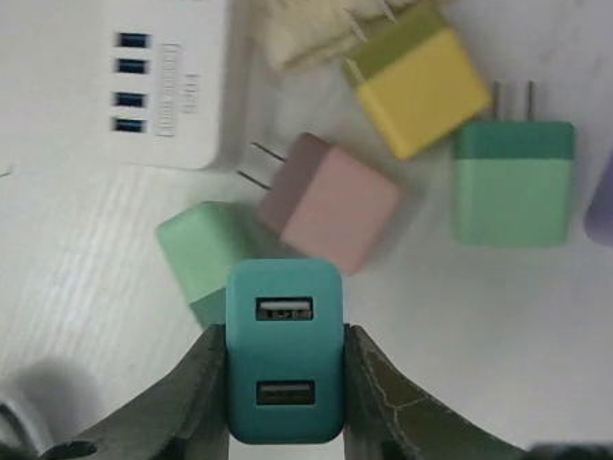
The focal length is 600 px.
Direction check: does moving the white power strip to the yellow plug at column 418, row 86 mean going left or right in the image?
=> right
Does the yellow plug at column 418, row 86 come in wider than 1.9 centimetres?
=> yes
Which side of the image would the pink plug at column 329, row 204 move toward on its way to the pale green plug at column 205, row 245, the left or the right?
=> left
